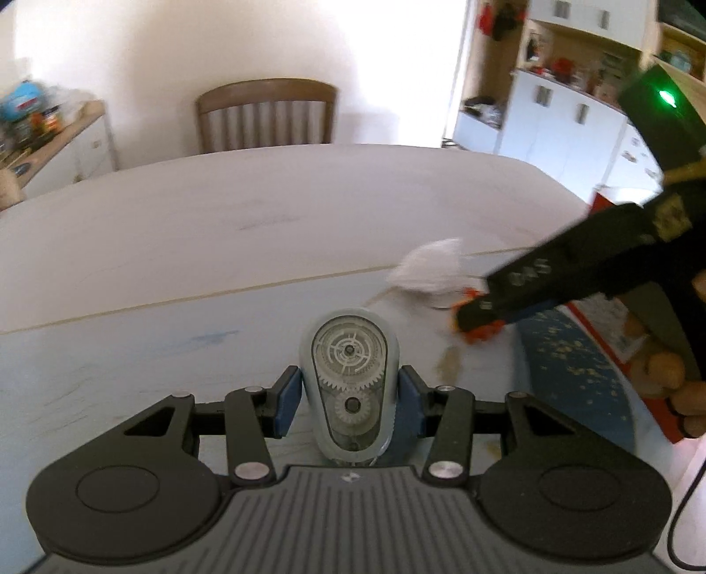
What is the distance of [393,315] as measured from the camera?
0.24m

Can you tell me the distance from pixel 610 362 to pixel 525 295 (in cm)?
19.1

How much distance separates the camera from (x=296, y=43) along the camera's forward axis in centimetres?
84.3

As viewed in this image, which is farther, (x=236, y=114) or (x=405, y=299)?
(x=236, y=114)

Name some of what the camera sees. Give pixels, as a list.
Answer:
- clear oval gear-filled case (349, 379)

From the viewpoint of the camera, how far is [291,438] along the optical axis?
0.17 m

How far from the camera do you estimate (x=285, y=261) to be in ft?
0.89

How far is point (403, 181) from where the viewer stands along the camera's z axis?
1.340 feet

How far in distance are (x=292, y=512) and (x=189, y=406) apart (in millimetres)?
51

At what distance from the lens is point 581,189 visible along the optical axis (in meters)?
1.71

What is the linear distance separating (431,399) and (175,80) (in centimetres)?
114.6

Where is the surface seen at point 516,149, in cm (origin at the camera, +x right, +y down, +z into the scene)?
(130.9, -112.7, 216.7)

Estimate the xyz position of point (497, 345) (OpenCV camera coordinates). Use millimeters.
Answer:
(110, 37, 226)

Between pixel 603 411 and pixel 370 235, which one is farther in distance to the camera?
pixel 370 235

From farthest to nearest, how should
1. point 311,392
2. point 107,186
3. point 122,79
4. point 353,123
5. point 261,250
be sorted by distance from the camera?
point 353,123
point 122,79
point 107,186
point 261,250
point 311,392

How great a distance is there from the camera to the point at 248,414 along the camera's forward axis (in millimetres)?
85

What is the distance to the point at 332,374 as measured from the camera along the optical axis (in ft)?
0.50

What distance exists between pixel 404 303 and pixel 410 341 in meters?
0.04
